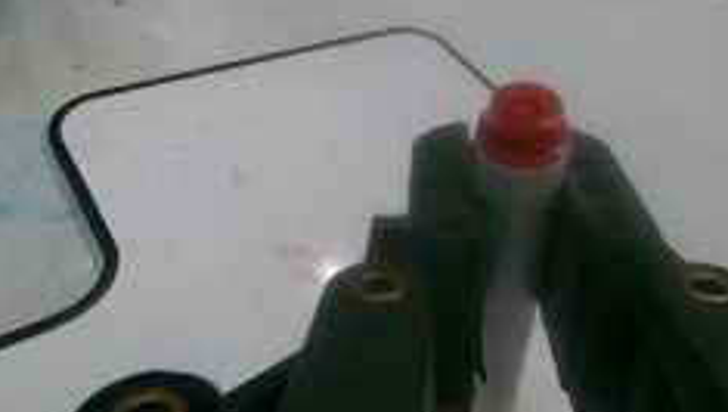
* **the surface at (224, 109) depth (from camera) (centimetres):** 24
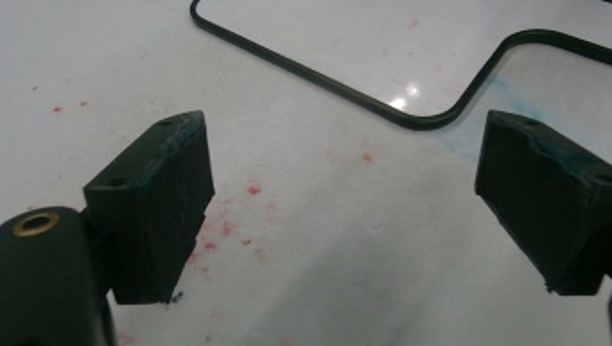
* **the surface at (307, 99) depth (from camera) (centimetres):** 17
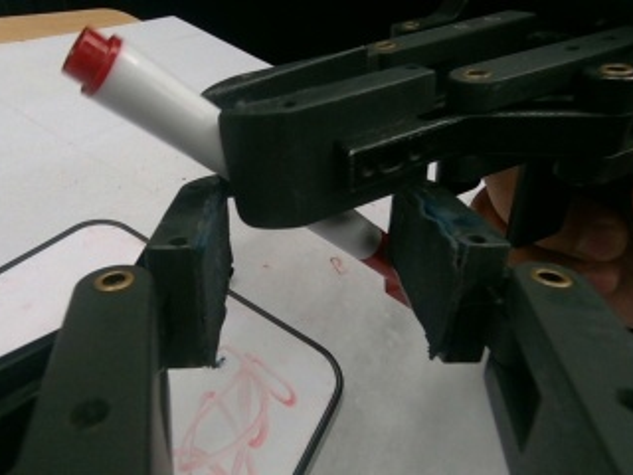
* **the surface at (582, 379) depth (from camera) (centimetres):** 6
